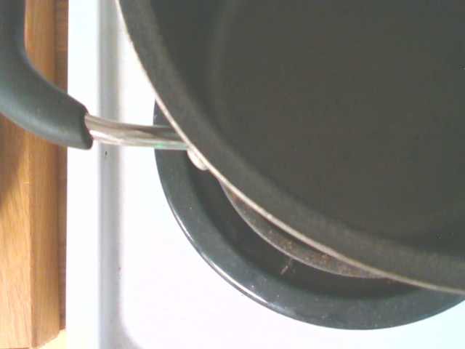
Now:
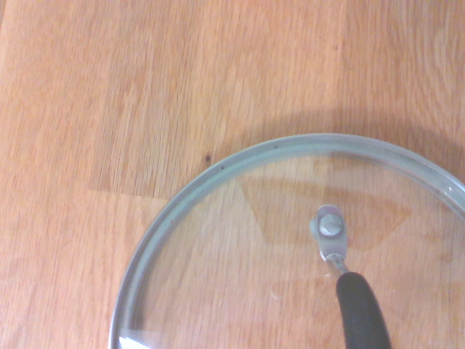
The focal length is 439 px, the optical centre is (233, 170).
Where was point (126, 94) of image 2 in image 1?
out of view
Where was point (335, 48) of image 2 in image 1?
out of view
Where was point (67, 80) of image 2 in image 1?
out of view
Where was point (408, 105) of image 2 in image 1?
out of view
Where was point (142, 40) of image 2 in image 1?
out of view
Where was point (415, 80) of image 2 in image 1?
out of view
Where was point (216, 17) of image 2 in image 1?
out of view
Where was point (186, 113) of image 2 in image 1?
out of view
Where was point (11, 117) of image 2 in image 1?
out of view
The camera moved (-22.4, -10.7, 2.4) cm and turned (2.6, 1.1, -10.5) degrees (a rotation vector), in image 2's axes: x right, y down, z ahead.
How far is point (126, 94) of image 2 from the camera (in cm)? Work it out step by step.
Same point in image 1: out of view, so can't triangulate
Depth ~ 19.8 cm
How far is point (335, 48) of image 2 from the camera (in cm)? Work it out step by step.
Same point in image 1: out of view, so can't triangulate
Depth ~ 19.8 cm
